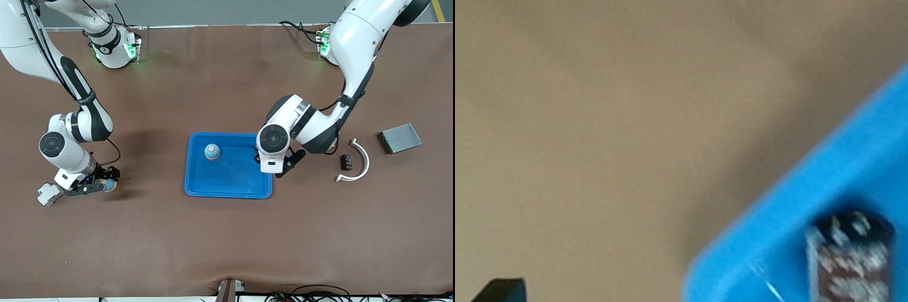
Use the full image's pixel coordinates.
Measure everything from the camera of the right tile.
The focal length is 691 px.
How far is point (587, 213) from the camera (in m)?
0.291
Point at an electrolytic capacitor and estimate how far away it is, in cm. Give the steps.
Pixel: (851, 287)
Opposite edges: (811, 288), (893, 288)
Size in pixels = 893 - 811 = 82 px
Actual size ~ 2.7 cm
Distance from the camera = focal length * actual size / size in pixels = 691 * 2.7 / 82 = 22.8 cm
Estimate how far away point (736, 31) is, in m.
0.247
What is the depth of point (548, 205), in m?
0.296
